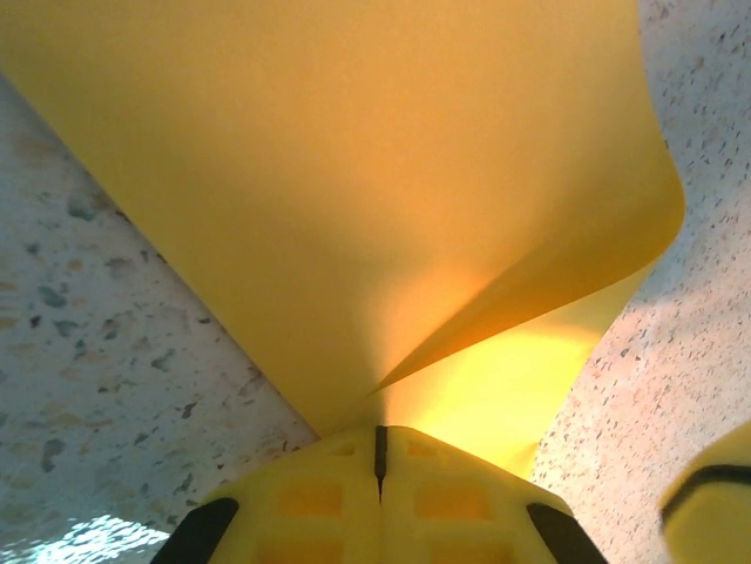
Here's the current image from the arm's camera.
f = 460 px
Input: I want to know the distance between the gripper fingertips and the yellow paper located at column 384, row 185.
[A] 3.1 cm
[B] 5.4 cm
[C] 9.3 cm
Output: [B]
